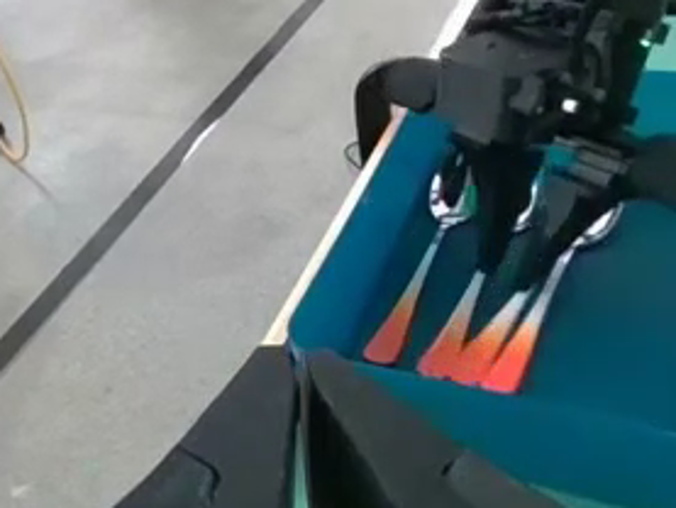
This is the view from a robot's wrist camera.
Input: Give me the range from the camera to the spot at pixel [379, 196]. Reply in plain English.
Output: The depth is 0.45 m.
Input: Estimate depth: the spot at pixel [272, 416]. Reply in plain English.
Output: Depth: 0.08 m.
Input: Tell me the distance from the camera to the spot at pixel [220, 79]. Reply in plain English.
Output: 2.45 m, roughly.
